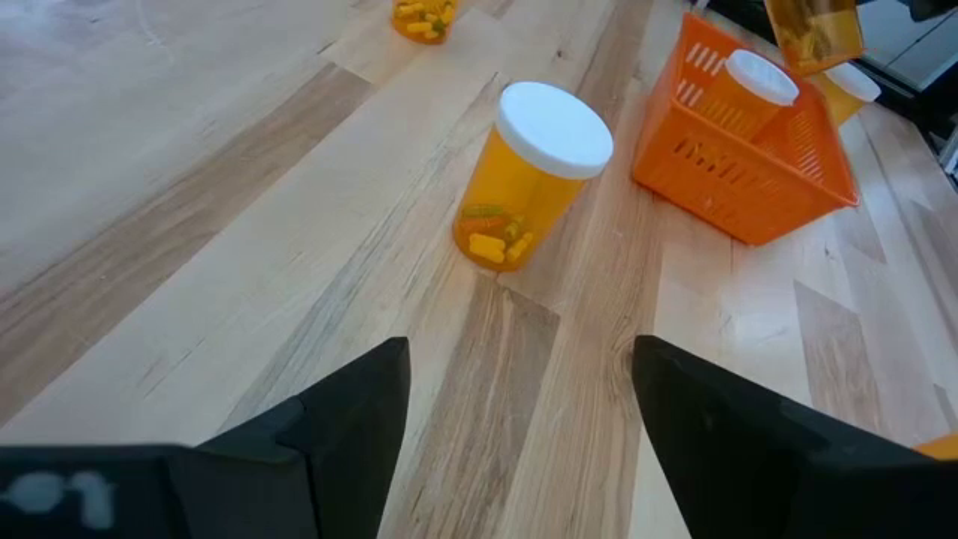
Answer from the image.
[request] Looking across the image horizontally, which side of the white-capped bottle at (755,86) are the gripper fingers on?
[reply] left
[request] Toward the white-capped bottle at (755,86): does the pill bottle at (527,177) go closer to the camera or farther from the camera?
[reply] farther
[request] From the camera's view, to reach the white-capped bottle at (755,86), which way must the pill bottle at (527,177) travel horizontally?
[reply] right
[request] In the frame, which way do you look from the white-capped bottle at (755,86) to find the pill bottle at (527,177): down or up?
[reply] down
